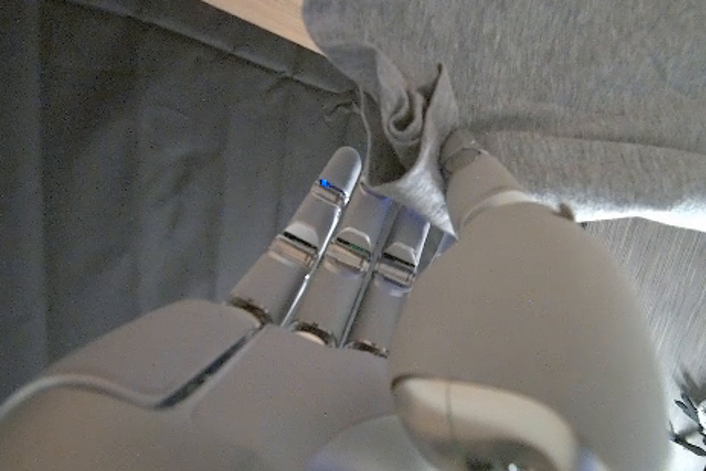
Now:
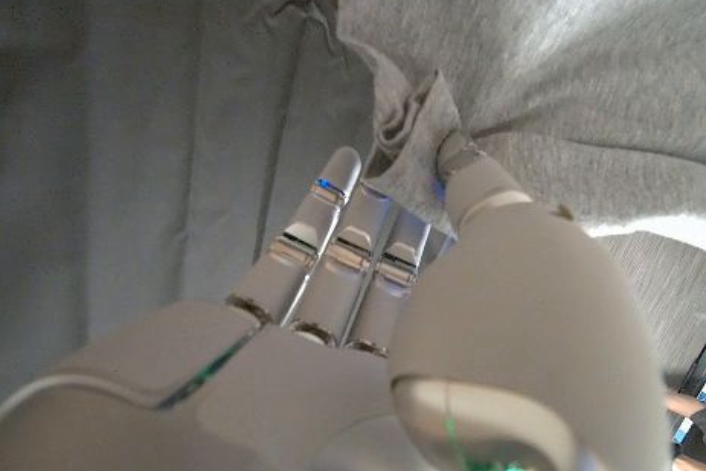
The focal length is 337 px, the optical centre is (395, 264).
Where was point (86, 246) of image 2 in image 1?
[214, 265]
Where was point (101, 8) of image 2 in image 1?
[231, 125]
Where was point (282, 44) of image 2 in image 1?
[331, 130]
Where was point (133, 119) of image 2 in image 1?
[244, 185]
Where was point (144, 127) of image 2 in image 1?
[249, 189]
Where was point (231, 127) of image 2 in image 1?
[299, 185]
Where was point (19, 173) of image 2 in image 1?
[184, 221]
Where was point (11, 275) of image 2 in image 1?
[175, 283]
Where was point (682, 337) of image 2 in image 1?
out of view
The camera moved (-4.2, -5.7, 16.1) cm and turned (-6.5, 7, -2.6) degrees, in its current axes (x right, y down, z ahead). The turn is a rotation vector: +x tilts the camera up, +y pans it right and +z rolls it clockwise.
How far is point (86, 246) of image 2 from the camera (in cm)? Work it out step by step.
Match in image 1: (214, 265)
Lens distortion: small
Corrected for the turn = (214, 265) rotated by (6.5, -7, 2.6) degrees = (156, 215)
Disparity in x = 156 - 86 = 70 px
Pixels from centre = 156 - 395 = -239 px
Depth = (focal length · move right - pixels from centre · move ahead) / disparity = (337 · (-4.2) - (-239) · 16.1) / 70 = (-1415.4 - (-3847.9)) / 70 = 2432.5 / 70 = 34.8 cm
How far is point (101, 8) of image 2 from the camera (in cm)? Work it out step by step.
Match in image 1: (231, 125)
Lens distortion: small, but non-square pixels can throw off triangulation
Depth by eye ≈ 29.7 cm
